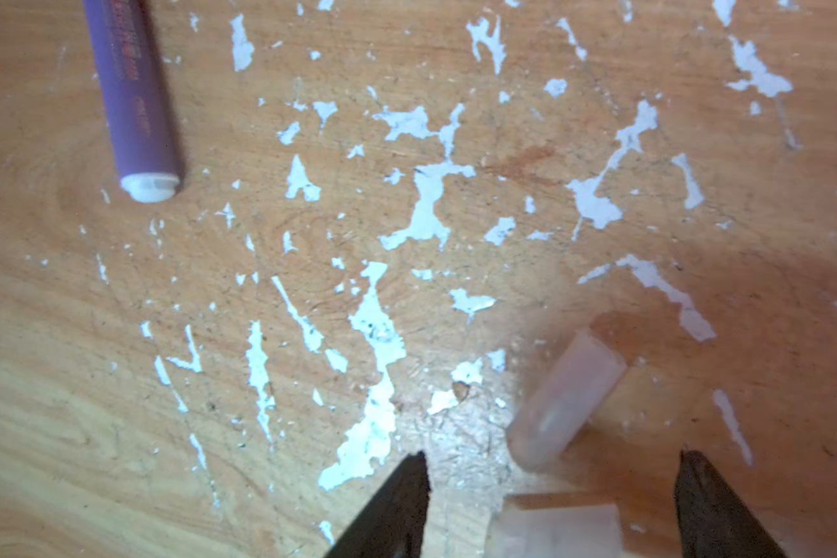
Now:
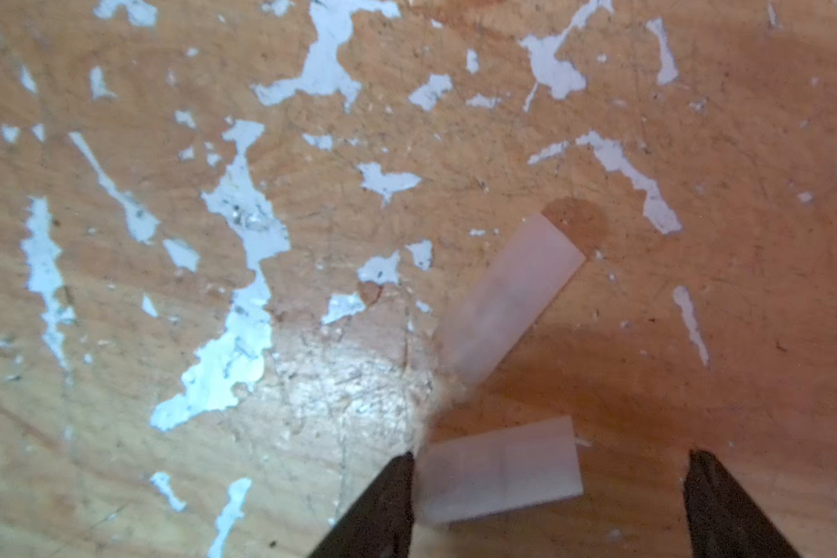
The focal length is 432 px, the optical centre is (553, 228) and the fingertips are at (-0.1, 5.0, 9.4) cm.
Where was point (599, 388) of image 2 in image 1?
[648, 480]
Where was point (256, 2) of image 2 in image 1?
[380, 177]
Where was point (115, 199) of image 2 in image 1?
[297, 321]
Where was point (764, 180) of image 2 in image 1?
[796, 289]
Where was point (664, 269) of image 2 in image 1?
[702, 373]
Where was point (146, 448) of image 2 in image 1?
[316, 502]
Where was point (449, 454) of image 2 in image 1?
[514, 524]
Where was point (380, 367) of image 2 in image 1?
[470, 450]
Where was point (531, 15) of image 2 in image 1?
[574, 163]
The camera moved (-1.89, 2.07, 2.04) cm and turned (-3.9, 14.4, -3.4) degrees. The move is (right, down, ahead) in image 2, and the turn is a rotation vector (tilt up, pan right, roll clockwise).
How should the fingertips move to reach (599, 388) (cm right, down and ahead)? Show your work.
Same point in image 1: (648, 480)
Lens distortion: small
Without the rotation = (648, 480) rotated by (3.9, -14.4, 3.4) degrees = (523, 440)
Shift in x = 523 − 599 = -76 px
Pixels from centre = 523 − 553 = -30 px
Depth = (focal length × move right − pixels from centre × move ahead) ÷ shift = (432 × (-1.89) − (-30) × 2.04) ÷ (-76) = (-816.48 − (-61.2)) ÷ (-76) = -755.28 ÷ (-76) = 9.9 cm
Right of the camera ≈ 1.1 cm
Down from the camera ≈ 3.4 cm
Offset = (right, down, depth) − fingertips = (1.1, 3.4, 9.9) − (-0.1, 5.0, 9.4) = (1.2, -1.6, 0.5) cm
Between the fingers? maybe
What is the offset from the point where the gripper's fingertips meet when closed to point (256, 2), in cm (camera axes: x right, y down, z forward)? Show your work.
Same point in image 1: (380, 177)
Lens distortion: small, but non-square pixels can throw off triangulation
Estimated depth ≈ 10.2 cm
Right of the camera ≈ -7.0 cm
Down from the camera ≈ -5.0 cm
Offset = (right, down, depth) − fingertips = (-7.0, -5.0, 10.2) − (-0.1, 5.0, 9.4) = (-6.9, -10.0, 0.8) cm
Between the fingers? no
